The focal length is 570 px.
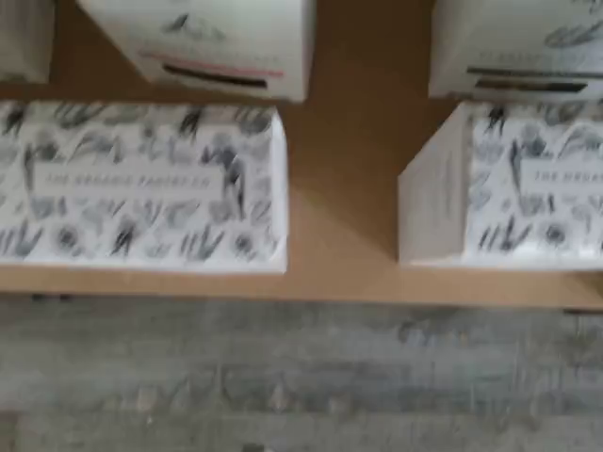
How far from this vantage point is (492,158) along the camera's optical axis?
23.0 centimetres

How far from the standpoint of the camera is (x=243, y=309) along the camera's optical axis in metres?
0.479

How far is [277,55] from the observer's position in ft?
1.089

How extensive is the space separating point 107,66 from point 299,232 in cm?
18.9

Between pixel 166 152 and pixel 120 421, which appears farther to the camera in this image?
pixel 120 421

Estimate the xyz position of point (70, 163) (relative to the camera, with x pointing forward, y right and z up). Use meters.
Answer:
(0.231, -0.097, 0.029)

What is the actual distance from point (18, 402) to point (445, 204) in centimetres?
39.6

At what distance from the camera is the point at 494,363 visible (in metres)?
0.477

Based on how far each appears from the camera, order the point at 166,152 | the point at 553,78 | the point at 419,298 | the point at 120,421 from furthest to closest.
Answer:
the point at 120,421 > the point at 419,298 > the point at 553,78 > the point at 166,152

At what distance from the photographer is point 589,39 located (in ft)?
1.029

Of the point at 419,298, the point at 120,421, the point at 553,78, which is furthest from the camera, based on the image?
the point at 120,421

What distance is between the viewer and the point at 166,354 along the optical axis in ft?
1.555

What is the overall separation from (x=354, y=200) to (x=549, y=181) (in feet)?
0.647

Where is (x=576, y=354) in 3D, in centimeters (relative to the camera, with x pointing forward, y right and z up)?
(47.8, 22.3, -9.9)

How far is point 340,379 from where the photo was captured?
0.474 meters

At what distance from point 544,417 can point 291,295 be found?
9.46 inches

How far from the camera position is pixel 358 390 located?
47.3 centimetres

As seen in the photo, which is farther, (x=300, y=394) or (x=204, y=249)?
(x=300, y=394)

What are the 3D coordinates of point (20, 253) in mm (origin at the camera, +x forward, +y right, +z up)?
(231, -117, -7)

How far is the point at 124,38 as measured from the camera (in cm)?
34.0

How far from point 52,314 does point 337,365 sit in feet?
0.793

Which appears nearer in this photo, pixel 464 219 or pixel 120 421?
pixel 464 219

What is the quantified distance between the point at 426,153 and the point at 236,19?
121 millimetres
